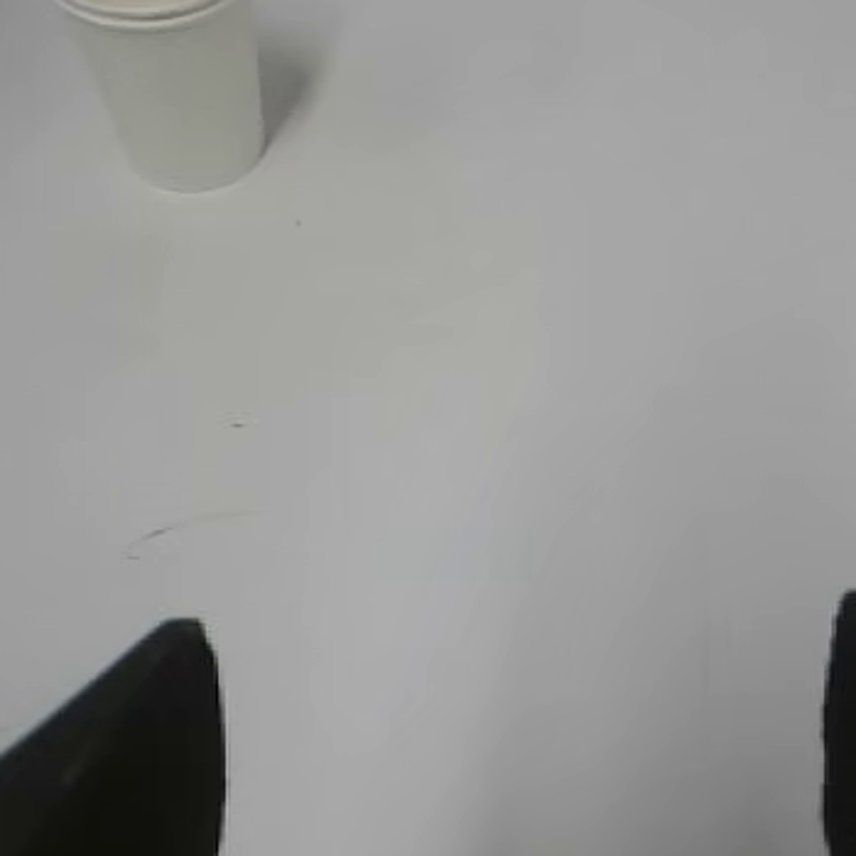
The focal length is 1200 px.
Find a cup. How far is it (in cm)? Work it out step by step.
Location: (160, 35)
Edges: (80, 50), (256, 38)
Size in pixels = √((256 - 80)² + (50 - 38)²) = 176 px
True size ≈ 6.0 cm
Depth = focal length · true size / size in pixels = 1200 · 6.0 / 176 = 40.9 cm
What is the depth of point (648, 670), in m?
0.366
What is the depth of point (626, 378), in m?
0.429
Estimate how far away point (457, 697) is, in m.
0.359
